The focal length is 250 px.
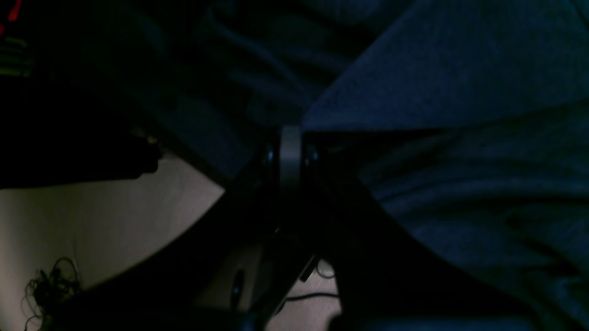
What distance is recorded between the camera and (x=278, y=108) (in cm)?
17.8

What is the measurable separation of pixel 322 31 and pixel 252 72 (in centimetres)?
5.6

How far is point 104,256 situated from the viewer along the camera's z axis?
4.904ft

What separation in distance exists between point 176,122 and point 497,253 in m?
0.240

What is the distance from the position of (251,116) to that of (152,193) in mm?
1365

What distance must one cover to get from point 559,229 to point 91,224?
1.973 m

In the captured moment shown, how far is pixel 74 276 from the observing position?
1592 mm

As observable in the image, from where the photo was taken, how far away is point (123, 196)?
1406 mm

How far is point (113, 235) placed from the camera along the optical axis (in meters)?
1.457

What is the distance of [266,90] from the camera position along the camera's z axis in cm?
17.9

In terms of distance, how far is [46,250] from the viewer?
1.663 meters

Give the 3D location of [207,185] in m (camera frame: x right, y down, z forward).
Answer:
(-0.417, 0.093, 1.196)

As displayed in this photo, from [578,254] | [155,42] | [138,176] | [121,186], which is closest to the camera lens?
[578,254]

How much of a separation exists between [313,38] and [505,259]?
0.587 ft

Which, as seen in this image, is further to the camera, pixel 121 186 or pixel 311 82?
pixel 121 186

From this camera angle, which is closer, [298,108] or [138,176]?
[298,108]

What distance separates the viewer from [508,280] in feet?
0.469

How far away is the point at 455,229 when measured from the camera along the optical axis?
0.144 meters

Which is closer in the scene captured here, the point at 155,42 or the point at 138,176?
the point at 155,42

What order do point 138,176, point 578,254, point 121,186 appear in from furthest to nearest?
1. point 121,186
2. point 138,176
3. point 578,254

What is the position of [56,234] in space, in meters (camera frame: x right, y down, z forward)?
(-1.560, 0.449, 1.624)

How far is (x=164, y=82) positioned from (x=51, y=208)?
81.64 inches

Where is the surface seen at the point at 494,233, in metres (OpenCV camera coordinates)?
(0.114, 0.039, 0.144)
